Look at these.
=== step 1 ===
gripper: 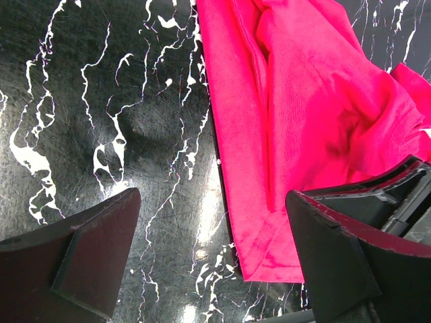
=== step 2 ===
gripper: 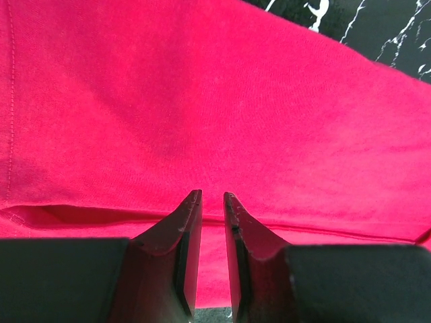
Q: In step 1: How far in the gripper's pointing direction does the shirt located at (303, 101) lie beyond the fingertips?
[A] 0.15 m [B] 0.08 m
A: [A] 0.15 m
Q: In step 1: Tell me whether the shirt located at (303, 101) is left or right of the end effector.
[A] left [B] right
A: [B] right
